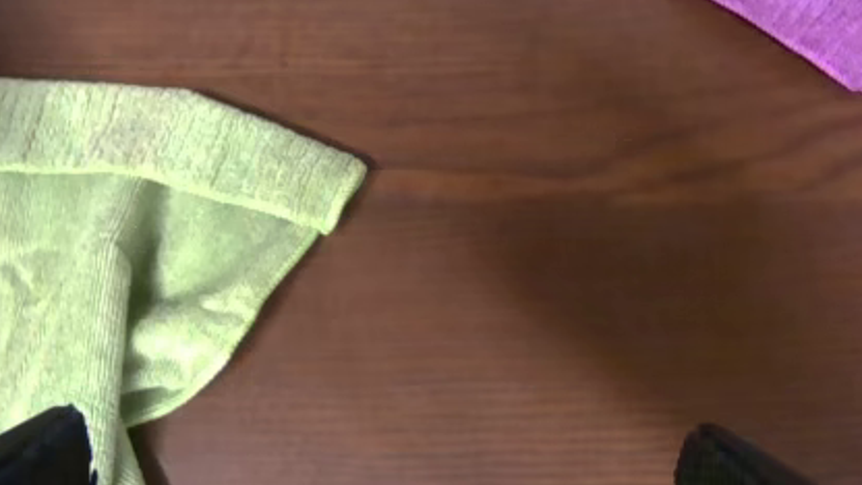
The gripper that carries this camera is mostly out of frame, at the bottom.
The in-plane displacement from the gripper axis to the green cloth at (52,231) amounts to 6.4 inches to the left and 2.7 inches down.
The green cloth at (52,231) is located 11.3 inches from the end effector's fingertips.
